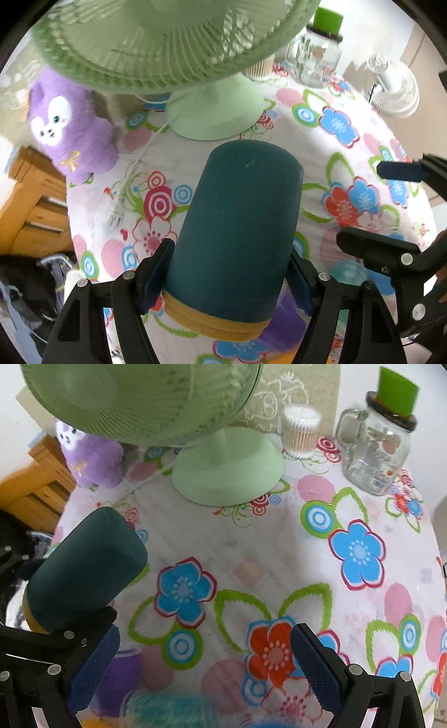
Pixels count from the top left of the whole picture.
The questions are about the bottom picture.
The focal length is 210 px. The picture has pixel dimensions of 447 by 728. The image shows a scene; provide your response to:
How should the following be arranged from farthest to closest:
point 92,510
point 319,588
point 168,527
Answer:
1. point 92,510
2. point 168,527
3. point 319,588

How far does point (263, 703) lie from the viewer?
16.4cm

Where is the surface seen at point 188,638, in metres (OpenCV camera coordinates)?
(-0.038, 0.101, 0.208)

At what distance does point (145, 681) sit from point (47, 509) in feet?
2.362

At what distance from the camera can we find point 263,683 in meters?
0.174

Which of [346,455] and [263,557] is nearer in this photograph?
[263,557]

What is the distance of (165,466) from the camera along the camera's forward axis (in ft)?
1.104

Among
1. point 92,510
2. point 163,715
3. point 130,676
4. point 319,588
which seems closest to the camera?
point 163,715

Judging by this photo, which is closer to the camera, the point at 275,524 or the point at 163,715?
the point at 163,715

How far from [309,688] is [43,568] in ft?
0.871

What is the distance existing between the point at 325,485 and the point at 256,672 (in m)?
0.258

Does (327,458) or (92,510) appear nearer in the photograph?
(327,458)

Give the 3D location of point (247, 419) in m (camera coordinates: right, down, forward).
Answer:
(0.048, -0.228, 0.322)

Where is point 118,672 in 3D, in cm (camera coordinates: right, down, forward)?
(-10.1, 12.2, 15.5)

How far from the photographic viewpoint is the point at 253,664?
0.186 meters

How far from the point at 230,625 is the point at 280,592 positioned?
6.5cm

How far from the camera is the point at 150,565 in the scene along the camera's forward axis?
0.838 ft

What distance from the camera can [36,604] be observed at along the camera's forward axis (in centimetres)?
9.7

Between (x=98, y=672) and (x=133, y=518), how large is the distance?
0.855 feet

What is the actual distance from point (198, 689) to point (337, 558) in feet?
0.706

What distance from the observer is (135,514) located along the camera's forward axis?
301mm

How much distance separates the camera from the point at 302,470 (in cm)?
28.4

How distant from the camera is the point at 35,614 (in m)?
0.096
